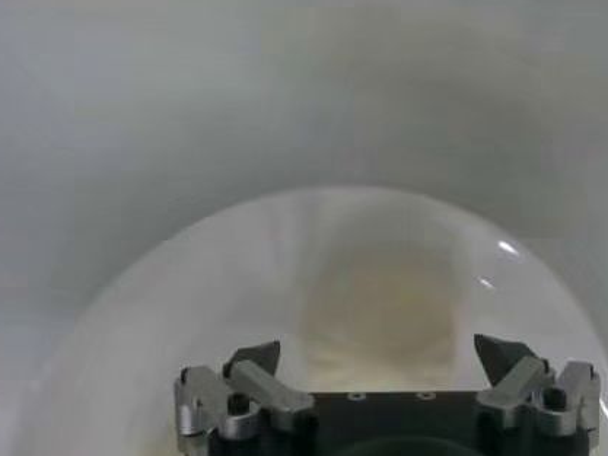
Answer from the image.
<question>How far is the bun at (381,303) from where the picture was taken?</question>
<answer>249 mm</answer>
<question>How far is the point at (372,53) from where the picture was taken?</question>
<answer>255 mm</answer>
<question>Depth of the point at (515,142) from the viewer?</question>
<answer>263 mm</answer>
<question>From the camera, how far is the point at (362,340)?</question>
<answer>252 mm</answer>
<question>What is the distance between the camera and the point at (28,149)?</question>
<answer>244 mm</answer>
